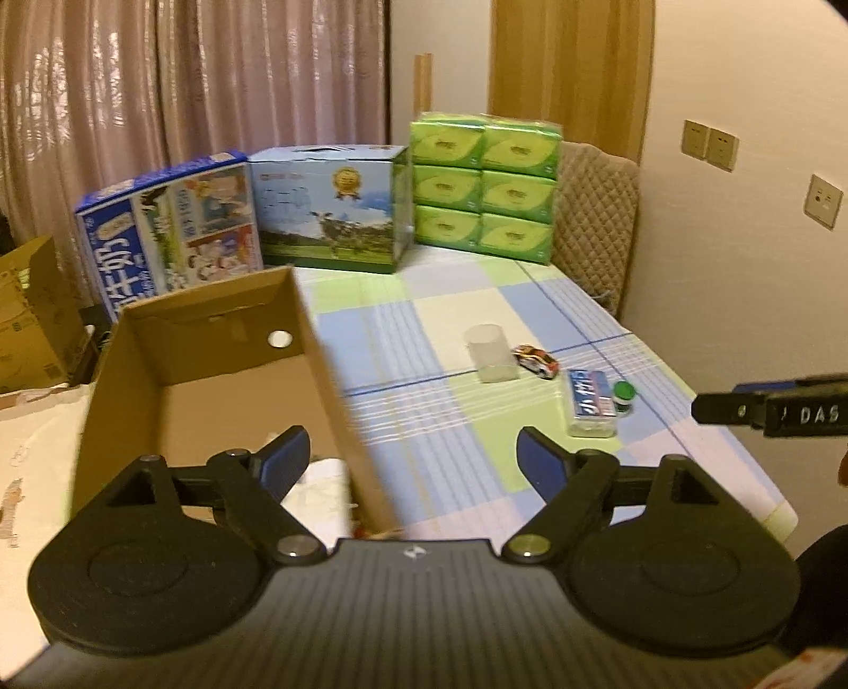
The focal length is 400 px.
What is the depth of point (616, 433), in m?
0.397
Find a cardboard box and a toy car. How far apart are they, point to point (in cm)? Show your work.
Cardboard box: pixel (331, 206), depth ~ 61.2 cm
Toy car: pixel (534, 360), depth ~ 47.7 cm
Gap in the image plane ~ 37.2 cm
Depth gap = 61.2 - 47.7 = 13.5 cm
Total distance = sqrt(gap in the image plane**2 + depth gap**2) = sqrt(37.2**2 + 13.5**2) = 39.6 cm
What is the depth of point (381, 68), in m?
1.267
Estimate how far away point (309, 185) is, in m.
0.594
